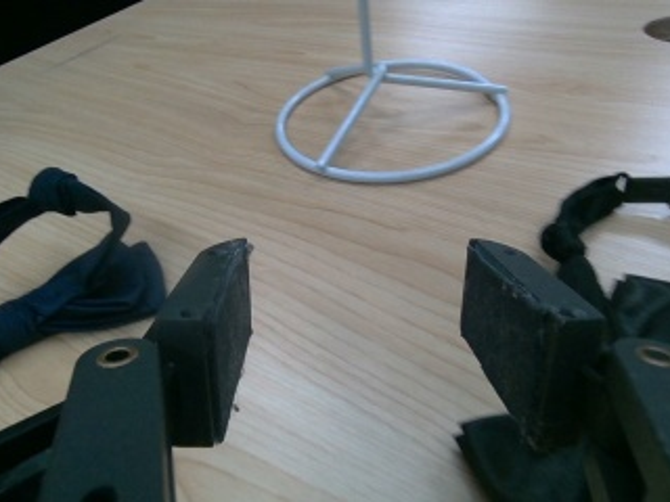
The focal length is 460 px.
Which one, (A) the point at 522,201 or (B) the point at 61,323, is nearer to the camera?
(B) the point at 61,323

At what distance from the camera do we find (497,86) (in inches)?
10.51

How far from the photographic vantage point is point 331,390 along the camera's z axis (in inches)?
6.05

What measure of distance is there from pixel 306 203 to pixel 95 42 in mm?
374

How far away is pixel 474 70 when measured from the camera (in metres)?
0.303

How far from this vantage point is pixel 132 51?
1.379 ft

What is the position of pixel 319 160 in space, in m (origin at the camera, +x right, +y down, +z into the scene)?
(-0.008, -0.047, 0.235)

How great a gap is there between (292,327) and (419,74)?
0.704 ft

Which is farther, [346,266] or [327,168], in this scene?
[327,168]

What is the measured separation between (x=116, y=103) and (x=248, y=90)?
105 millimetres

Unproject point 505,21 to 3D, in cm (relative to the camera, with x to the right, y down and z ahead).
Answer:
(13.2, -17.8, 35.5)

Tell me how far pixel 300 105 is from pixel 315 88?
0.019 m

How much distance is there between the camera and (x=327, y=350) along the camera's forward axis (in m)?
0.165

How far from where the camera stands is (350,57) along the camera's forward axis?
343mm

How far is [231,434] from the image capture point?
146 millimetres

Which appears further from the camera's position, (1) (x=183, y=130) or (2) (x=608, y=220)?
(1) (x=183, y=130)

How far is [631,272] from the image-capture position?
0.568 ft
